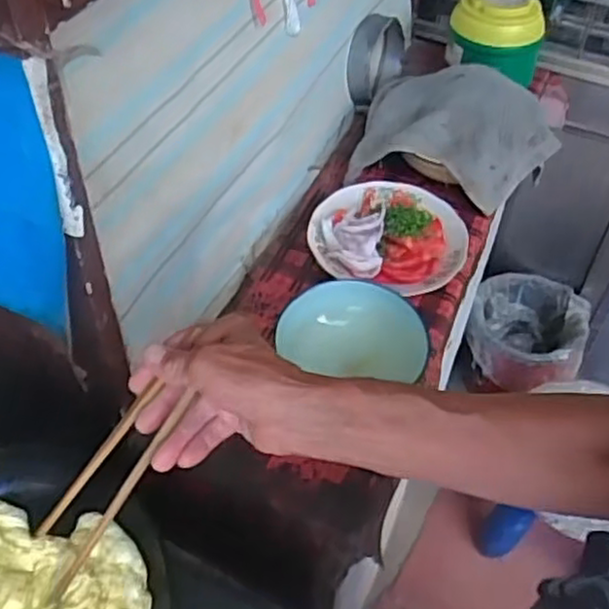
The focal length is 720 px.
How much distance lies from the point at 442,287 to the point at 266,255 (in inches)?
8.85

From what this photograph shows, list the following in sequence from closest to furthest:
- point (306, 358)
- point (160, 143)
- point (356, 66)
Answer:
point (160, 143) < point (306, 358) < point (356, 66)

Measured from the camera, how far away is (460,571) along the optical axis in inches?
55.13

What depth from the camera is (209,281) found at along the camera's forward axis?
81.3 centimetres

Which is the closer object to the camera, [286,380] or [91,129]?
[286,380]

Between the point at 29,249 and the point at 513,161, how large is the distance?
61.6 centimetres

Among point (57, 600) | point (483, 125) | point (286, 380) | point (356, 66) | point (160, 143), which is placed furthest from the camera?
point (356, 66)

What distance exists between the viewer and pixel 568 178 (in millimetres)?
1308

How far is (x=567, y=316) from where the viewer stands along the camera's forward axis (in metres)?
1.498

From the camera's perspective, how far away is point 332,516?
686mm

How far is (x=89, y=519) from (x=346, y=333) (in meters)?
0.320

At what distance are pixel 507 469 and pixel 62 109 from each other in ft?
1.176

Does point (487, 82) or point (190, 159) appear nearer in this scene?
point (190, 159)

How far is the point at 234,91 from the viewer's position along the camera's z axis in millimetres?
752

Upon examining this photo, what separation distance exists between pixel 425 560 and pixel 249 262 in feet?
2.624

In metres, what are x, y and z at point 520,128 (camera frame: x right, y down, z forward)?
(0.282, -0.230, 0.908)

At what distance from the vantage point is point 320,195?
38.79 inches

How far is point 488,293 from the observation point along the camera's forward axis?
154.0cm

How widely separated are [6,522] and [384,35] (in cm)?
78.0

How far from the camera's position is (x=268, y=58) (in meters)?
0.793

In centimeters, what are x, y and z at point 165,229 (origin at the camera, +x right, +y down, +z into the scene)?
(-13.5, -7.6, 69.5)

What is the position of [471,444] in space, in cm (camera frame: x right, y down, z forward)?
(10.1, 8.2, 44.5)

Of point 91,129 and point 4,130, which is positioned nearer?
point 4,130
